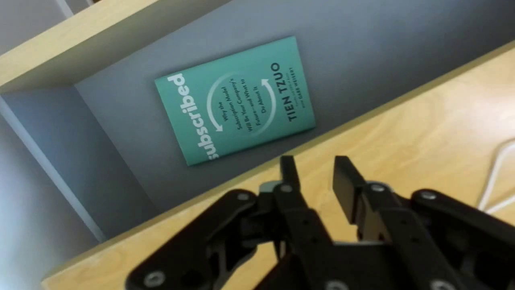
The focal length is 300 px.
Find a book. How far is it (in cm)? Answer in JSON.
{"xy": [235, 101], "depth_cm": 45.2}
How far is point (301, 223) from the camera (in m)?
0.10
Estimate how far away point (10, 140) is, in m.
0.34
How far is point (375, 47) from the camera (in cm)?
45.6
